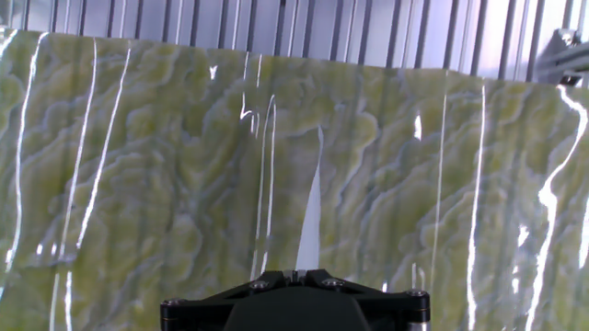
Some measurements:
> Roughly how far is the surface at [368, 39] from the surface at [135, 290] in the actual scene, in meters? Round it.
0.49 meters.
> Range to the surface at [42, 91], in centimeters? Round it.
59 centimeters.
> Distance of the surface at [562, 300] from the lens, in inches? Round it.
24 inches.
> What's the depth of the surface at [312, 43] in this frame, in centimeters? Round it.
59 centimeters.
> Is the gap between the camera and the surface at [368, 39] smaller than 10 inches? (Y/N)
N.
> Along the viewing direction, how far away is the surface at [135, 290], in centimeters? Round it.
61 centimeters.
